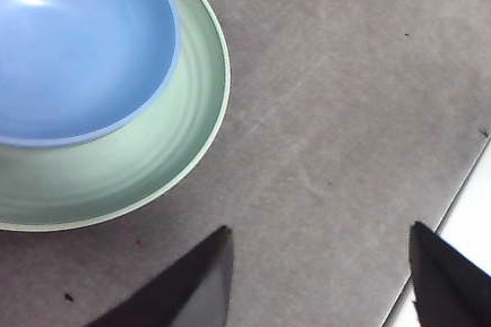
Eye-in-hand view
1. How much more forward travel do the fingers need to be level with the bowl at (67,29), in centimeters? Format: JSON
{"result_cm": 19.6}
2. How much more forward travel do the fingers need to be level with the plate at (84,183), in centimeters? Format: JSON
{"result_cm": 15.2}
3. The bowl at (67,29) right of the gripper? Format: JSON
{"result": false}
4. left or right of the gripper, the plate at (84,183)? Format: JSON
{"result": "left"}
